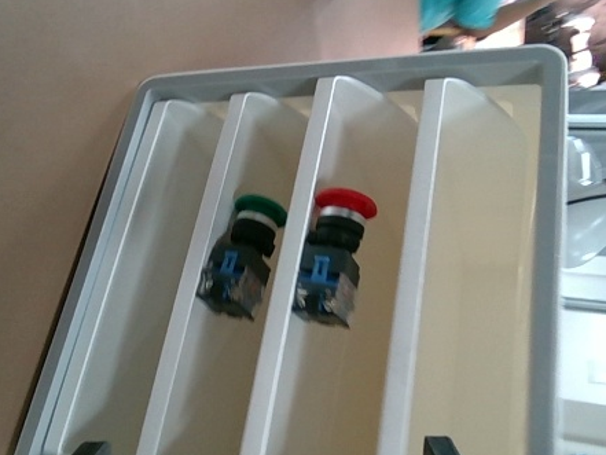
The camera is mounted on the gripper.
measured depth of the green-capped button: 33cm.
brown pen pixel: Brown pen not visible.
dist point (329, 176) to point (133, 348): 18cm.
camera range to point (142, 173): 37cm.
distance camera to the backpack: Backpack not found.
